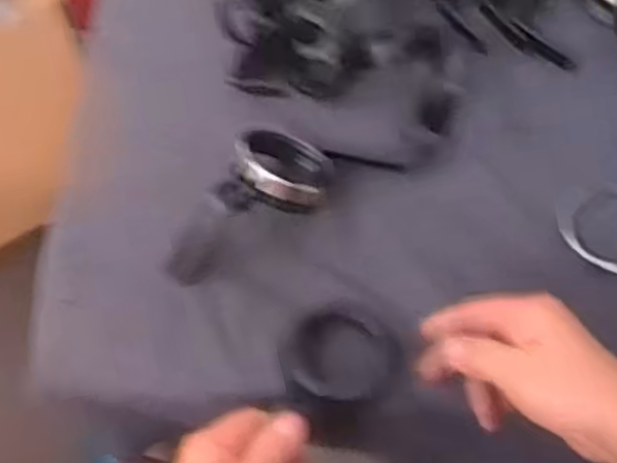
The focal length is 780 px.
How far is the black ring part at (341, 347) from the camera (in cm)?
50.5
